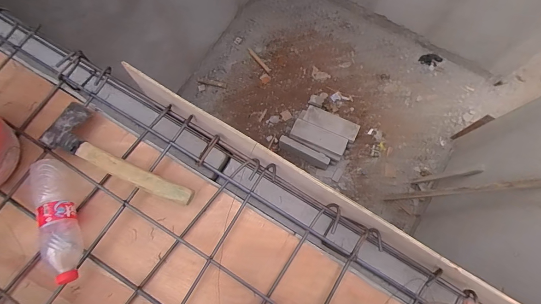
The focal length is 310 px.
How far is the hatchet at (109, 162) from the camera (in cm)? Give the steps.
Edge pixels: (52, 123), (194, 194)
Real size ≈ 30.8 cm
Size in pixels = √((194 - 52)² + (194 - 123)²) = 159 px
Distance = focal length · real size / size in pixels = 310 · 30.8 / 159 = 60.1 cm
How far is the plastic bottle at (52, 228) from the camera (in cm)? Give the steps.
Edge pixels: (46, 158), (67, 283)
Real size ≈ 23.8 cm
Size in pixels = √((67 - 46)² + (283 - 158)²) = 127 px
Distance = focal length · real size / size in pixels = 310 · 23.8 / 127 = 58.1 cm
